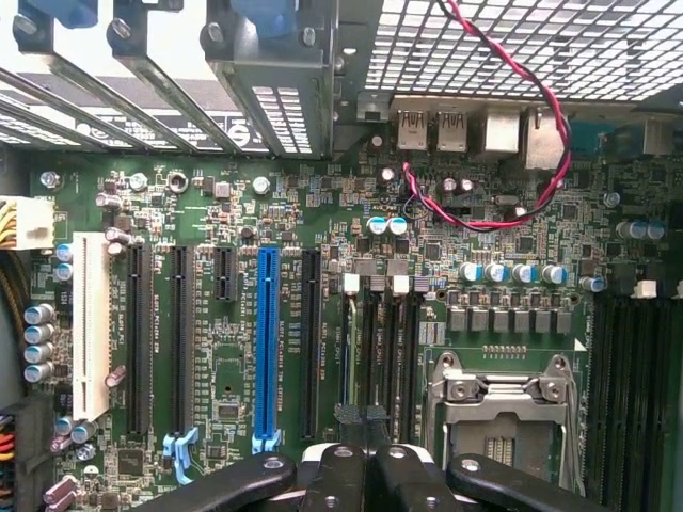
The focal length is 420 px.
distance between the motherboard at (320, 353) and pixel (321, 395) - 2.1 cm
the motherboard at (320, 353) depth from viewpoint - 20.4 cm
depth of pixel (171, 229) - 20.2 cm
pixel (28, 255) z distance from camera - 19.8 cm
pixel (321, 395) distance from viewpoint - 20.7 cm
